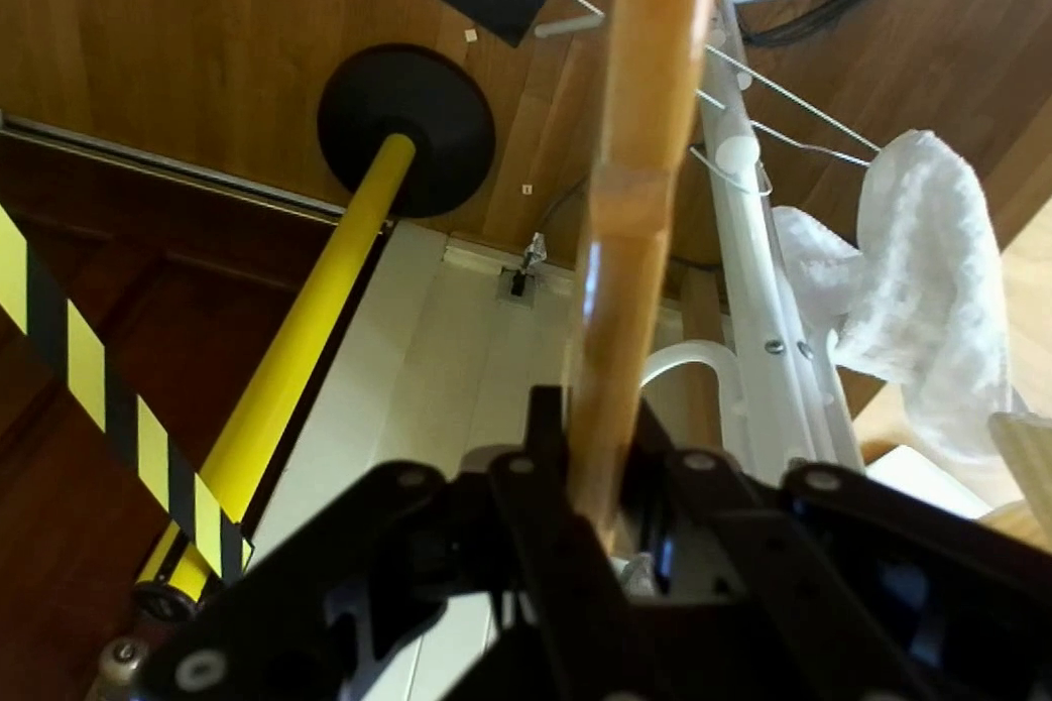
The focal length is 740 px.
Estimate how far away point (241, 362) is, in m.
1.272
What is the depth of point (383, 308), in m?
1.381
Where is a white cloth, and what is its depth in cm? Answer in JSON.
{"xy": [909, 295], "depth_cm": 43.4}
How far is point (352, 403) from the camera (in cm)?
119.3
